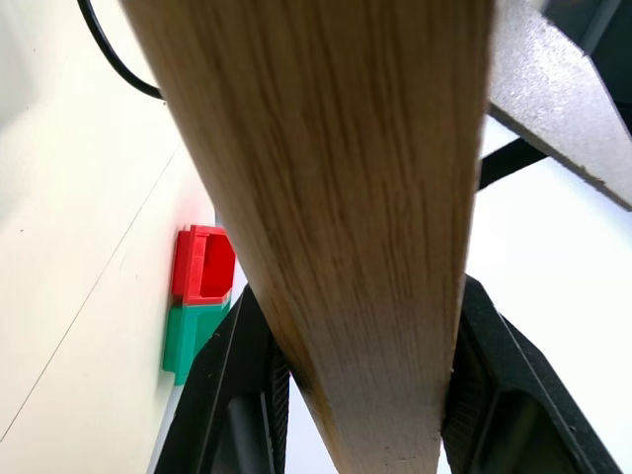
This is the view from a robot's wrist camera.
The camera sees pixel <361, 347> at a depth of 58 millimetres.
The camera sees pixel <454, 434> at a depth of 68 millimetres.
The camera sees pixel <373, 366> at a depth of 61 millimetres.
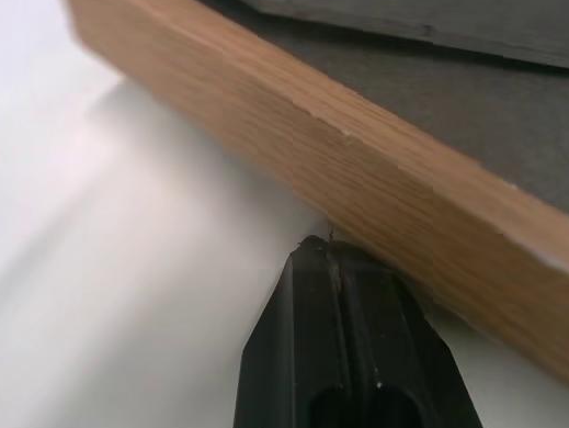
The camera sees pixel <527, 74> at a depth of 102 millimetres.
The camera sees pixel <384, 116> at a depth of 66 millimetres.
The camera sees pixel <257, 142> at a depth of 77 millimetres.
